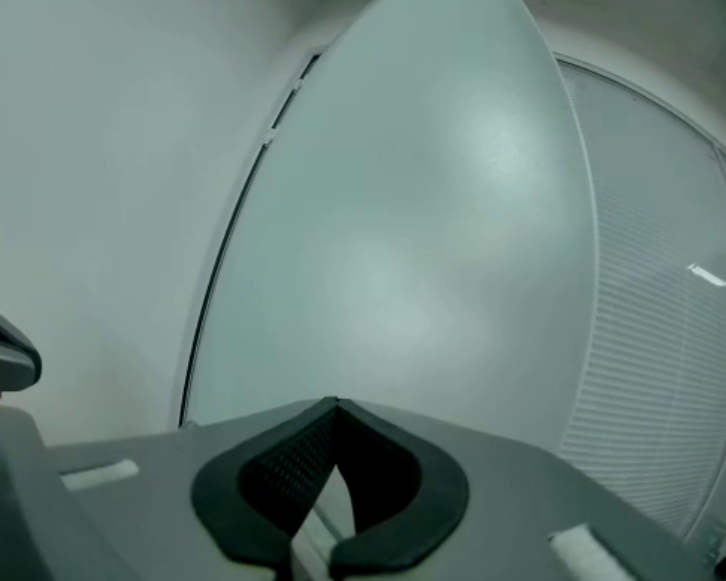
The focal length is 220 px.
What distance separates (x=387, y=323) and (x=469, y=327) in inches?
7.13

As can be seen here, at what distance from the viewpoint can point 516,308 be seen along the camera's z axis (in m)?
0.444

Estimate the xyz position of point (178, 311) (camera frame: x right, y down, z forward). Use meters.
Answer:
(-0.650, 0.074, 0.647)

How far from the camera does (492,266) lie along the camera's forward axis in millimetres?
478

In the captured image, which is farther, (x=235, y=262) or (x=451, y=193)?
(x=235, y=262)

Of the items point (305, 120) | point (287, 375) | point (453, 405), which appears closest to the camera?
point (453, 405)

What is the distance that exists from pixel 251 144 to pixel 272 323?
29.30 inches

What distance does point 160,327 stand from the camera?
1.975ft

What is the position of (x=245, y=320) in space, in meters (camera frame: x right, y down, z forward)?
(-0.351, 0.090, 0.620)

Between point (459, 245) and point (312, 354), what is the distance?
1.451ft

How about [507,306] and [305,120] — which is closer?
[507,306]

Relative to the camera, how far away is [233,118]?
2.293ft

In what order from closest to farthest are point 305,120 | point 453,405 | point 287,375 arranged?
point 453,405 → point 287,375 → point 305,120

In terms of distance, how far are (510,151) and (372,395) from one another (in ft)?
2.389

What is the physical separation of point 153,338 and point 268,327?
45.7 cm

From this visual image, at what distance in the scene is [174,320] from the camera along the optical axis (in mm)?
636

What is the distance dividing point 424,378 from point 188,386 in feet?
2.569

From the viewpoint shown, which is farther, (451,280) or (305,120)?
(305,120)

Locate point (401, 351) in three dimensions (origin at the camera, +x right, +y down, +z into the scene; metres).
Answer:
(0.086, 0.136, 0.494)

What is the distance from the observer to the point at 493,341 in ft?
1.462

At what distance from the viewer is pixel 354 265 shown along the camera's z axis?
1.859 ft

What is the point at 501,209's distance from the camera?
0.495 meters

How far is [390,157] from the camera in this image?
0.607 m
